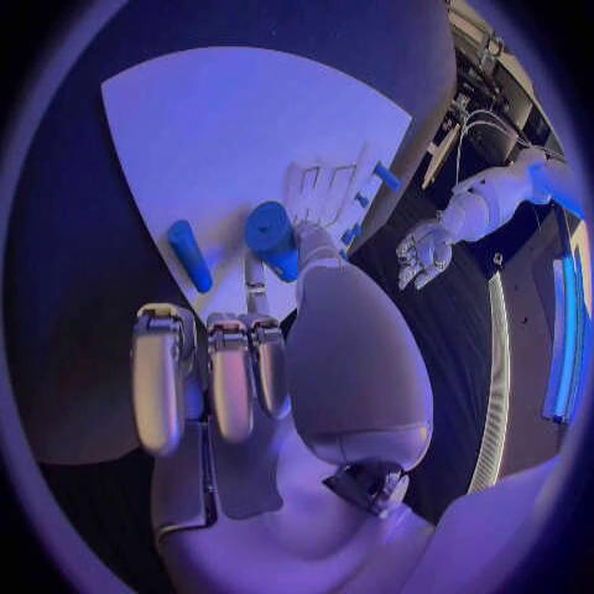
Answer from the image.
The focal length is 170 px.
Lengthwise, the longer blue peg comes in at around 1.7 inches.
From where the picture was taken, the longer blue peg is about 3.3 inches away.
